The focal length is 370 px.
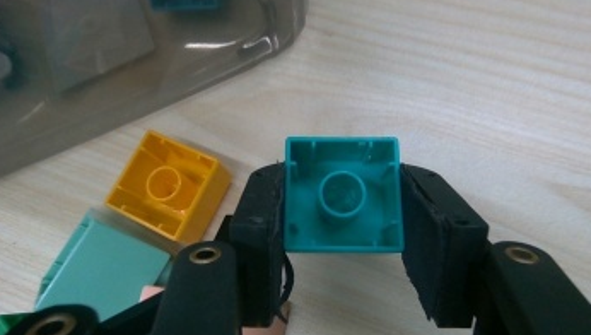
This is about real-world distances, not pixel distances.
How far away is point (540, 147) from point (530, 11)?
0.07 metres

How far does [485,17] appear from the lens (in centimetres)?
16.5

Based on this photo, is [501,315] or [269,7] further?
[269,7]

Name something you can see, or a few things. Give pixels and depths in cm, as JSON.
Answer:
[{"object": "yellow brick", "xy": [166, 185], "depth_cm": 14.0}, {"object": "light green brick", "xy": [103, 267], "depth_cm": 12.5}, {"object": "teal brick", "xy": [342, 195], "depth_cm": 9.9}]

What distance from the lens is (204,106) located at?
0.551 feet

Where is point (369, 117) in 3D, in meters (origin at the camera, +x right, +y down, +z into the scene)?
(0.032, -0.021, 0.157)

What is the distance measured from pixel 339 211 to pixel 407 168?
2.2cm

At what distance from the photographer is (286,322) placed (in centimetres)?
13.3

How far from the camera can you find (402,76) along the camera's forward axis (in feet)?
0.53

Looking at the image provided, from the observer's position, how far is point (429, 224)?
78 millimetres

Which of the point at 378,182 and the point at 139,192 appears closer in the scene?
the point at 378,182

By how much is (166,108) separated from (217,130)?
0.03 meters

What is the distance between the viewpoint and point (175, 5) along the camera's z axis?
6.82 inches

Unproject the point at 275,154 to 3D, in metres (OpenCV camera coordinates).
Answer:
(-0.008, -0.005, 0.157)

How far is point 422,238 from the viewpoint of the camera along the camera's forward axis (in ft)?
0.27

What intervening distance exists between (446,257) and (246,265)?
4.0 centimetres

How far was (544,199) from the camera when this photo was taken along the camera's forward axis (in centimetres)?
13.7

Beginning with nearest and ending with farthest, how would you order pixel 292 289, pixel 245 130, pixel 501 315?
pixel 501 315 < pixel 292 289 < pixel 245 130
